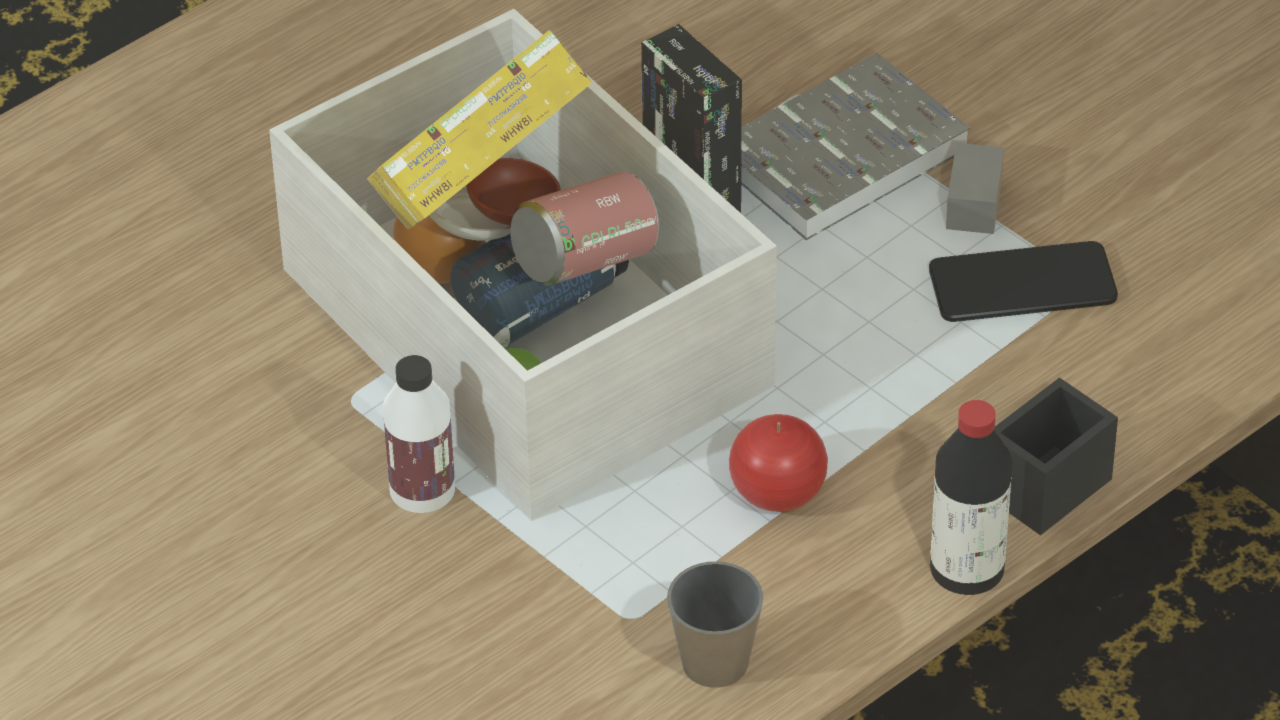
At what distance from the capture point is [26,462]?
3.63m

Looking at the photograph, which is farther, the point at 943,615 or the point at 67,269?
the point at 67,269

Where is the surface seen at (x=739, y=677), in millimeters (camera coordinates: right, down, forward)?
(81, 258, 3453)

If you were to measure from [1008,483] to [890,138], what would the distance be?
52.3 centimetres

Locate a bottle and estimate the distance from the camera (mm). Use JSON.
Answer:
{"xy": [418, 438], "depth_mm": 3521}

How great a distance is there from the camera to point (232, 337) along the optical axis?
373.5cm

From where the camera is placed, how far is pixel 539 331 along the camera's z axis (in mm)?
3731

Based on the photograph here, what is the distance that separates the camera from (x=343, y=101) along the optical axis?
3.70 metres

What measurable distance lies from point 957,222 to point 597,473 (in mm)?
443

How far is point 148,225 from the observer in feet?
12.58

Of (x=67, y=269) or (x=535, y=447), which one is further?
(x=67, y=269)

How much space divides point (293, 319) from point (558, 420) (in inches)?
13.54

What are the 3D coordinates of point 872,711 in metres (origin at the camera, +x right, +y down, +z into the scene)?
(0.243, 0.368, 4.439)

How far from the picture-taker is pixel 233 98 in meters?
3.95

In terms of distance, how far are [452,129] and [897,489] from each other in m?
0.49

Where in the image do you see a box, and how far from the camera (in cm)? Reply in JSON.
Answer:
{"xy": [479, 130], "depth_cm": 353.4}

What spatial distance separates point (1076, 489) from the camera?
356.4 cm

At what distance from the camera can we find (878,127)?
152.54 inches
